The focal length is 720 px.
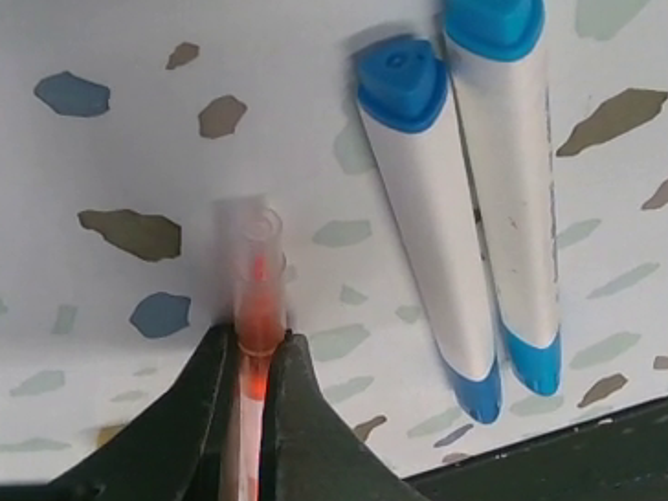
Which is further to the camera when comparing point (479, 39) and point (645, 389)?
point (645, 389)

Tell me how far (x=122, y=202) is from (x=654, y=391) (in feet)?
0.605

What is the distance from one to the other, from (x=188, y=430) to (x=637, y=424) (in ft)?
0.654

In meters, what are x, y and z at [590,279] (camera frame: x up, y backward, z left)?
(-0.006, -0.164, -0.057)

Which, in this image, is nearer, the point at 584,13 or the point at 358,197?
the point at 584,13

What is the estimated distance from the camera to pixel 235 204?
118mm

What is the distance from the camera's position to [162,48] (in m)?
0.091

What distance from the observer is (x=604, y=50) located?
10.9cm

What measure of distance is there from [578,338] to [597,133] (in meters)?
0.078

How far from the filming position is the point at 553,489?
0.277 metres

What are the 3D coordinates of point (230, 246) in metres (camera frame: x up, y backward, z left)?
(0.001, -0.127, 0.019)

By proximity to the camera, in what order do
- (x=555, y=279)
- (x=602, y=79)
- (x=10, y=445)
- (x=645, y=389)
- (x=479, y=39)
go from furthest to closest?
(x=645, y=389)
(x=10, y=445)
(x=555, y=279)
(x=602, y=79)
(x=479, y=39)

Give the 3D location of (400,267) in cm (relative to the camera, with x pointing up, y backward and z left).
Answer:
(-0.3, -14.4, -1.3)

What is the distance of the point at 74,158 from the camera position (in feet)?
0.337

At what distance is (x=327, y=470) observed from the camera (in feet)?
0.258

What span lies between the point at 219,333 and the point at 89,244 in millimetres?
30

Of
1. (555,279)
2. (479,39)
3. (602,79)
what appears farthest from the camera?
(555,279)

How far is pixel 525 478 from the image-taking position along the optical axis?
0.857 feet

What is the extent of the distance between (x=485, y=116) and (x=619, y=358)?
0.125 metres

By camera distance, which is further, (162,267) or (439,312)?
(439,312)

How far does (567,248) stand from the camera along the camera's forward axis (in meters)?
0.152

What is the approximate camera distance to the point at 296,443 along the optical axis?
8.6 centimetres

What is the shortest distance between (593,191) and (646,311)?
2.39 inches
